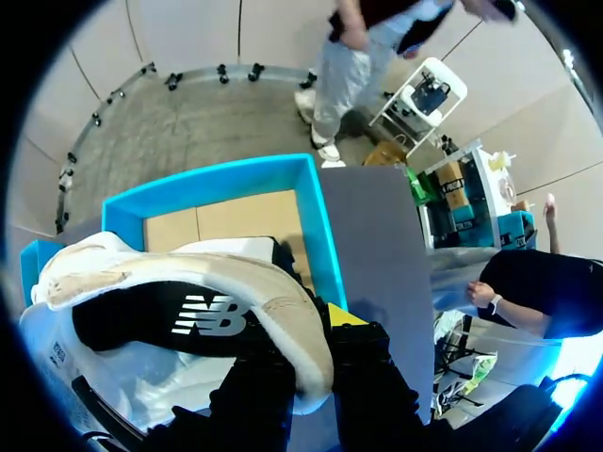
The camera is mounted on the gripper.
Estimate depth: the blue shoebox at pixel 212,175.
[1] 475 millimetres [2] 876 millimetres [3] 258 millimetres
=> 3
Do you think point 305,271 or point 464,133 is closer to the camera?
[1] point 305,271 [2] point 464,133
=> 1
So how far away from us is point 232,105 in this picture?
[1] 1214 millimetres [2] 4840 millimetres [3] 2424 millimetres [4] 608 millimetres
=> 1
